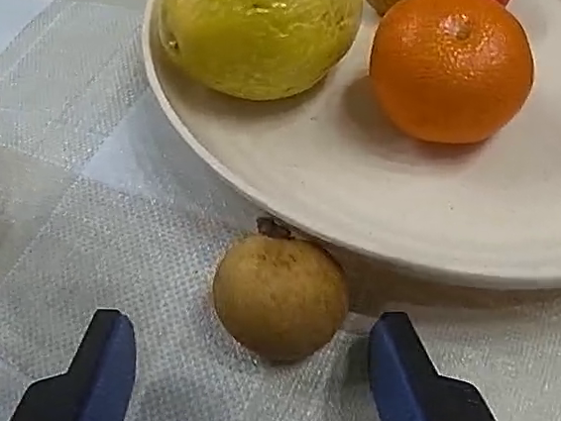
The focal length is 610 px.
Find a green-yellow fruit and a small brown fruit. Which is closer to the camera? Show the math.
Green-yellow fruit: at (261, 3), depth ≈ 14.1 cm
Small brown fruit: at (278, 293), depth ≈ 11.7 cm
Depths: 11.7 < 14.1
Closer: small brown fruit
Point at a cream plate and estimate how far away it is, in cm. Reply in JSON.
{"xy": [542, 204], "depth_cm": 14.3}
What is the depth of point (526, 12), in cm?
19.0
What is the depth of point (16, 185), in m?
0.18
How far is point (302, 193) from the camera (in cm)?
15.3
